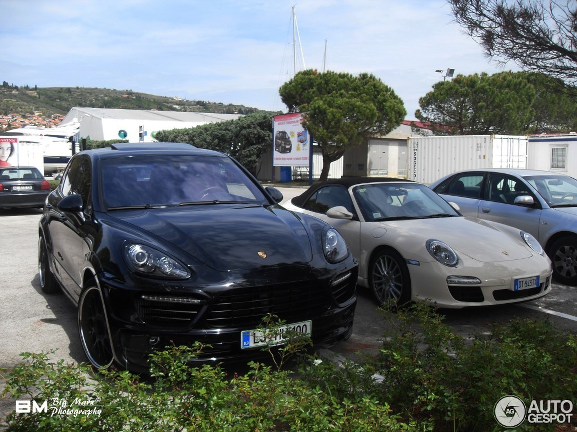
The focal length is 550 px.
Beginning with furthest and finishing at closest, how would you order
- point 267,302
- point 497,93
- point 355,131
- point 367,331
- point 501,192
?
point 497,93
point 355,131
point 501,192
point 367,331
point 267,302

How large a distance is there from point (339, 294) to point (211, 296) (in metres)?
1.05

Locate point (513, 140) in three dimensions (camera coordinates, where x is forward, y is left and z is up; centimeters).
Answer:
(2348, -969, 327)

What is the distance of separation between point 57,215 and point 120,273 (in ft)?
7.78

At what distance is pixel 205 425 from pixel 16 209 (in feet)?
59.1

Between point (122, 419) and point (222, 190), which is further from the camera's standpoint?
point (222, 190)

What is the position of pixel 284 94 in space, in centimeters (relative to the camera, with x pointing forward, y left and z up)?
(3806, 31, 850)

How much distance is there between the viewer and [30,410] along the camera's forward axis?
2.49 metres

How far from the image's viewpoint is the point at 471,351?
10.3 feet

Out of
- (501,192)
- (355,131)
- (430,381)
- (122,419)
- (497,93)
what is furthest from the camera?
(497,93)

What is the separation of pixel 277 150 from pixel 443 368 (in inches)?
1274

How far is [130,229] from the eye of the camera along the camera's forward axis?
404 cm

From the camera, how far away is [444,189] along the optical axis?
900cm

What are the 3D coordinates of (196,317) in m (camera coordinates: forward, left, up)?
(3.50, 0.59, -0.65)

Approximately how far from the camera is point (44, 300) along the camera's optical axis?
20.4 ft

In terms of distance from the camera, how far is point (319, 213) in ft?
23.3

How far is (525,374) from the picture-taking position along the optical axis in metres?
2.96

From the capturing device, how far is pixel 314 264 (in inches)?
155

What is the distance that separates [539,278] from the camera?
17.9 ft

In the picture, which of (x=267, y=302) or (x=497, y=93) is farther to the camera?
(x=497, y=93)

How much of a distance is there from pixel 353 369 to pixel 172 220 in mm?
1836

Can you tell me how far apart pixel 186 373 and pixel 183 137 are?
4183 centimetres

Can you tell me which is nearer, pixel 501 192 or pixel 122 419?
pixel 122 419
